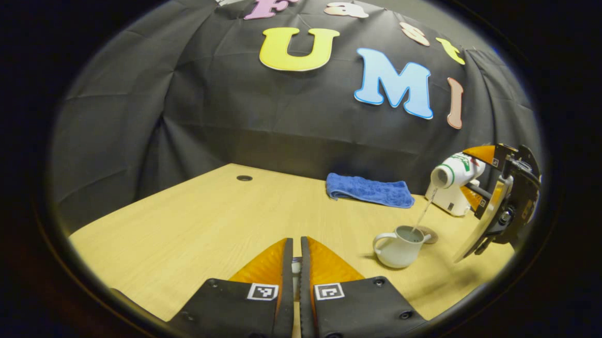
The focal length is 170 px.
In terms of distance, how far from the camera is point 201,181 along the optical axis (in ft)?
1.54

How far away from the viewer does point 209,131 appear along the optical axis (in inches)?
25.14

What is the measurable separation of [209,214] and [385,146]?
0.67m

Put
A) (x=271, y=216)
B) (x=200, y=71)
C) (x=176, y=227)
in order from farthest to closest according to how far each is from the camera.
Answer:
(x=200, y=71) → (x=271, y=216) → (x=176, y=227)

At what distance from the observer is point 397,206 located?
0.49 metres

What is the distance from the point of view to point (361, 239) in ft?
0.99

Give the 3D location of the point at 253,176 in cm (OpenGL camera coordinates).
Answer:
(-18.4, -3.5, -61.4)

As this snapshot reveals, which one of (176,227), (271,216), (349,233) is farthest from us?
(271,216)

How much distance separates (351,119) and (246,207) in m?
0.53

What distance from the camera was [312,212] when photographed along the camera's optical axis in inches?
15.87

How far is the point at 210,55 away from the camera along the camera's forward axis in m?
0.51

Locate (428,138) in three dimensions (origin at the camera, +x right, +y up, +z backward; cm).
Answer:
(58.6, 15.7, -57.2)

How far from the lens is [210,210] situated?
12.66 inches

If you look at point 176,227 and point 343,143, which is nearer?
point 176,227

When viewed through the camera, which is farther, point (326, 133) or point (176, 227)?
point (326, 133)

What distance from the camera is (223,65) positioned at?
53.5cm

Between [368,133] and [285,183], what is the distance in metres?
0.40

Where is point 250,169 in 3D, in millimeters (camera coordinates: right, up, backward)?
(-227, 0, -708)

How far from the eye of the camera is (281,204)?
1.390ft

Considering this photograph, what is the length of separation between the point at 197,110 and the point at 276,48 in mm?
479

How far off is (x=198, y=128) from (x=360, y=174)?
0.77 metres

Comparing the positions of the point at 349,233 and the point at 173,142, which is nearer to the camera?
the point at 349,233

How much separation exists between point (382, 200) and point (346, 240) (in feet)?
0.96
